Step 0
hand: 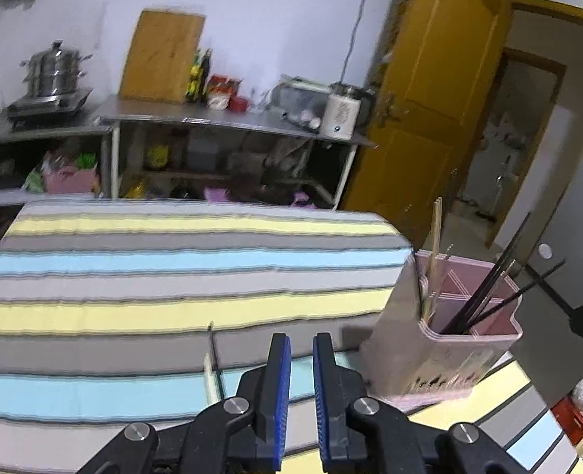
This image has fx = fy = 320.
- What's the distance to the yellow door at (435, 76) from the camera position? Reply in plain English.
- Its depth is about 143.5 centimetres.
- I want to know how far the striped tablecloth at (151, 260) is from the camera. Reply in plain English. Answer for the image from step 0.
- Around 41.8 centimetres.
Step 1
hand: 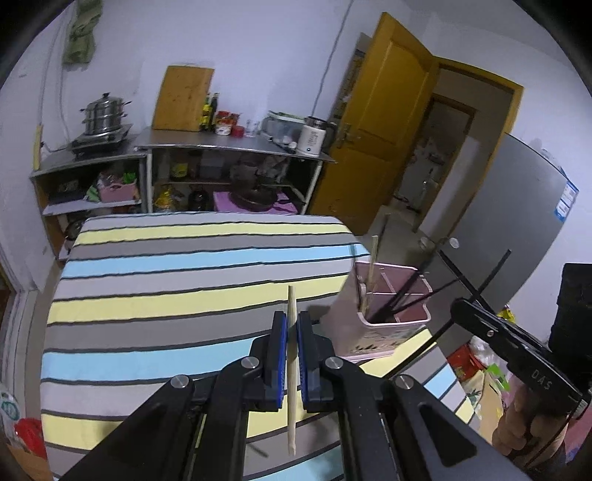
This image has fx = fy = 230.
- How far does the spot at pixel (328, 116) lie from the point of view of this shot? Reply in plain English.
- Around 156.9 centimetres.
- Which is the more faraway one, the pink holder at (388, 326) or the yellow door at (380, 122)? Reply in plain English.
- The yellow door is farther.
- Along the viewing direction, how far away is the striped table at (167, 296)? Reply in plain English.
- Looks like 34.2 centimetres.
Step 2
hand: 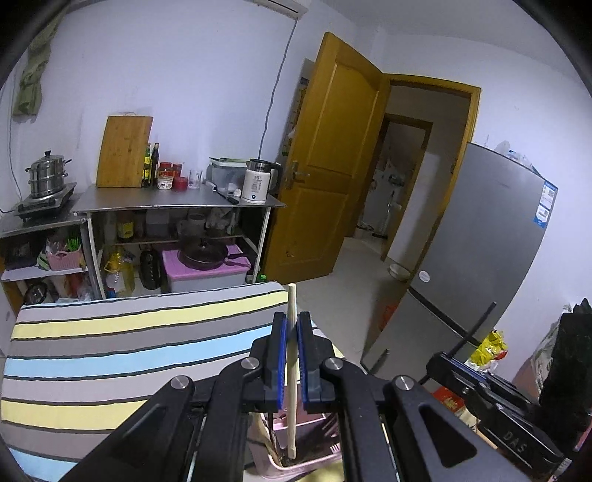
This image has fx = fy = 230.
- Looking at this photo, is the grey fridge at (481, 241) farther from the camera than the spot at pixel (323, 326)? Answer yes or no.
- No.
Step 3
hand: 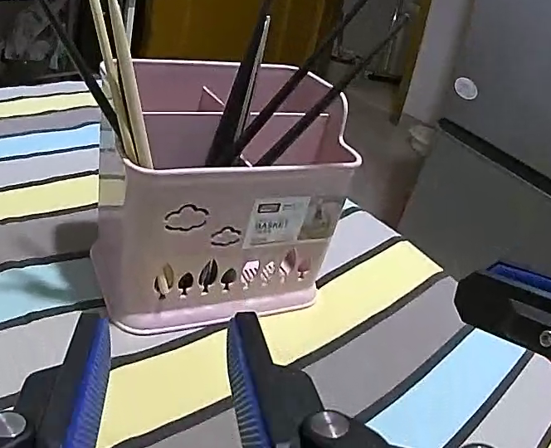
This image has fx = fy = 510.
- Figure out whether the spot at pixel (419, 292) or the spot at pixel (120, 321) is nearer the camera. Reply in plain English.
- It looks like the spot at pixel (120, 321) is nearer.
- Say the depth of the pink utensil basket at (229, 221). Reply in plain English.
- Somewhere near 28.5 centimetres.
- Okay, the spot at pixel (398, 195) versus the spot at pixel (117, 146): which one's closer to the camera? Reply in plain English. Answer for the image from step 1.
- The spot at pixel (117, 146) is closest.
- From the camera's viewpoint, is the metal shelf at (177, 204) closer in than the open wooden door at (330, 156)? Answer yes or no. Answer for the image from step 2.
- Yes.
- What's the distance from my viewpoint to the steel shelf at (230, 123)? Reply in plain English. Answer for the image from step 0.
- Estimated at 115.0 centimetres.
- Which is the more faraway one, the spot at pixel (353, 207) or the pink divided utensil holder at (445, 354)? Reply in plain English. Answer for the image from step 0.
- That's the spot at pixel (353, 207).
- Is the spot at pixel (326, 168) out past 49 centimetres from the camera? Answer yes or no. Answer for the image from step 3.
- No.
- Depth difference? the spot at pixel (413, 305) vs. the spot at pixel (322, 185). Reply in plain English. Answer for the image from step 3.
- The gap is 8.0 centimetres.
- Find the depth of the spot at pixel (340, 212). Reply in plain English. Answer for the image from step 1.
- Maybe 186.8 centimetres.
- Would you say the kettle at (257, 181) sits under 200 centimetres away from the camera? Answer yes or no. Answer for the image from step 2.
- Yes.
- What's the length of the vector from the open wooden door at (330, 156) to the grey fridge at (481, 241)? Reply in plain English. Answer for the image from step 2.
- It's about 113.2 centimetres.
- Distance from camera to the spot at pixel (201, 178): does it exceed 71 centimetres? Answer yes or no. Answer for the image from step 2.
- Yes.
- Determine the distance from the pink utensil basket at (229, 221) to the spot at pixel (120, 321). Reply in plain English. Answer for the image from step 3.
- I get 9.1 centimetres.
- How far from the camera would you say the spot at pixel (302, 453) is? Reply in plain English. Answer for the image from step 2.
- About 20.7 centimetres from the camera.
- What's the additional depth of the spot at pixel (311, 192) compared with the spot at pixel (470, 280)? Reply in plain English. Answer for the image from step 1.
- Estimated 57.9 centimetres.
